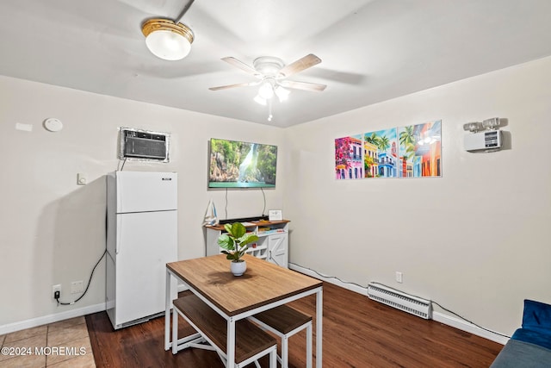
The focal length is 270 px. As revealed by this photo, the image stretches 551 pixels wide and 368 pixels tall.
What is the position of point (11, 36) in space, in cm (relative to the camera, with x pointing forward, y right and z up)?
(191, -187, 104)

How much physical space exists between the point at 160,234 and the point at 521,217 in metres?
3.42

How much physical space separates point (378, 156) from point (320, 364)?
240 centimetres

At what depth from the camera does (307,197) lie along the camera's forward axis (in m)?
4.33

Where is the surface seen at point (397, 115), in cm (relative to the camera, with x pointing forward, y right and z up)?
(318, 144, 81)

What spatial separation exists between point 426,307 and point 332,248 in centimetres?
137

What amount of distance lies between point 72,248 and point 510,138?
4.43 m

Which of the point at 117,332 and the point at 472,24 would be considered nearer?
the point at 472,24

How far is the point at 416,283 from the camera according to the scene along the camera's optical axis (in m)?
2.99

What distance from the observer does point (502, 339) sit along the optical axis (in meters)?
2.38

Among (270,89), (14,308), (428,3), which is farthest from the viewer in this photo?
(14,308)

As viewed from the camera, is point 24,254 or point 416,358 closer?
point 416,358

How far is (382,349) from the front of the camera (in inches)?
92.1

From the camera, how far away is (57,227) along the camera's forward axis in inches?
111

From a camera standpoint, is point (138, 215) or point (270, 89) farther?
point (138, 215)

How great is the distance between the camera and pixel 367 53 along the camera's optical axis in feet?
6.91

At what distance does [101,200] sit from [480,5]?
371cm

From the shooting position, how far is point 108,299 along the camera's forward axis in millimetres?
2979

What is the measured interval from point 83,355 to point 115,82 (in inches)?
98.3

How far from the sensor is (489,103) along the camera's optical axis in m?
2.48

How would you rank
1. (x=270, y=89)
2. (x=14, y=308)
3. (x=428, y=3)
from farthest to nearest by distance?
(x=14, y=308) → (x=270, y=89) → (x=428, y=3)

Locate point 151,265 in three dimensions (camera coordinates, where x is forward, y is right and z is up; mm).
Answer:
(2855, -1310, -867)

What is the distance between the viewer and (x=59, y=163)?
9.26 ft
